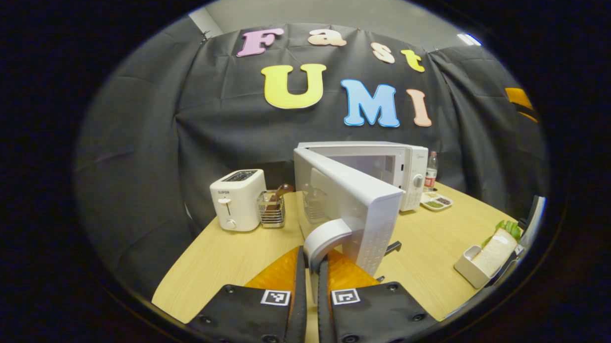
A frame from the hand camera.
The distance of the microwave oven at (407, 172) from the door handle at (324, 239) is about 46.6 cm.
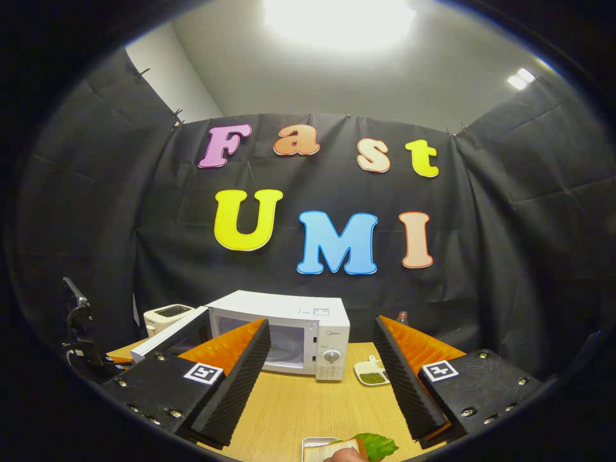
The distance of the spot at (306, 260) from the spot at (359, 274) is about 23.4 cm.
